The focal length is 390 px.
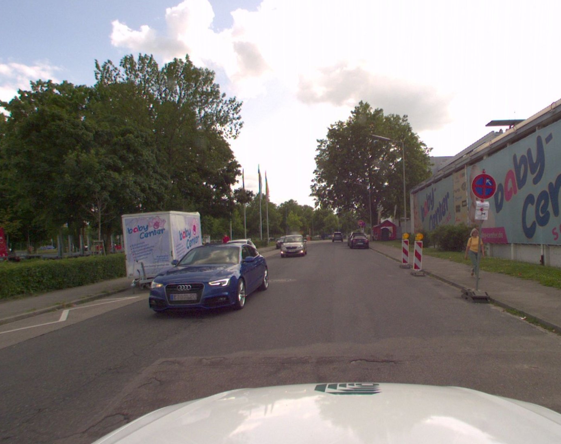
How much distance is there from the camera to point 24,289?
43.3 ft

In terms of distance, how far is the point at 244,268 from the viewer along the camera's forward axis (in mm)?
9185

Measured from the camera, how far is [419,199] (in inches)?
1924

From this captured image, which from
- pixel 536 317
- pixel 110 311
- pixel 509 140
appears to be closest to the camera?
pixel 536 317

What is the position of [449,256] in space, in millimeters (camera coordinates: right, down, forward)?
(8813, 1753, 19317)

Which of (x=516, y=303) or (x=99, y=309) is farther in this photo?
(x=99, y=309)

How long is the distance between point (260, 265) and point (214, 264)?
6.34 feet

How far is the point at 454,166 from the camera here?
106ft

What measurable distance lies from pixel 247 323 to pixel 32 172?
27682mm

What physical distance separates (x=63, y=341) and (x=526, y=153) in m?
22.6

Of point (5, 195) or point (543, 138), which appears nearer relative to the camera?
point (543, 138)

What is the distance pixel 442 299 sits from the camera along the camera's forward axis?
8494 mm

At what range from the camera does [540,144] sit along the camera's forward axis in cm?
1886

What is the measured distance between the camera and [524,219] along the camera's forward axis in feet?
67.8

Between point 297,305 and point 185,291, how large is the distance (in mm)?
2302

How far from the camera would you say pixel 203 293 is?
8226 millimetres

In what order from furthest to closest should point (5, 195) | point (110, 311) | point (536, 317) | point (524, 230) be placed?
point (5, 195), point (524, 230), point (110, 311), point (536, 317)

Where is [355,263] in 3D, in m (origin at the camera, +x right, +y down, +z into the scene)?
(3.76, 2.05, 19.05)

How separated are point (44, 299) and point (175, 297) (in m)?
6.00

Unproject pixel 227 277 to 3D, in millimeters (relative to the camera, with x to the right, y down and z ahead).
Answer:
(-1031, 1155, 8468)

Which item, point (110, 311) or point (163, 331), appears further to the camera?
point (110, 311)

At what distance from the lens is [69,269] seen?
48.9ft

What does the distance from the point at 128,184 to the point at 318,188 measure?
46.9m
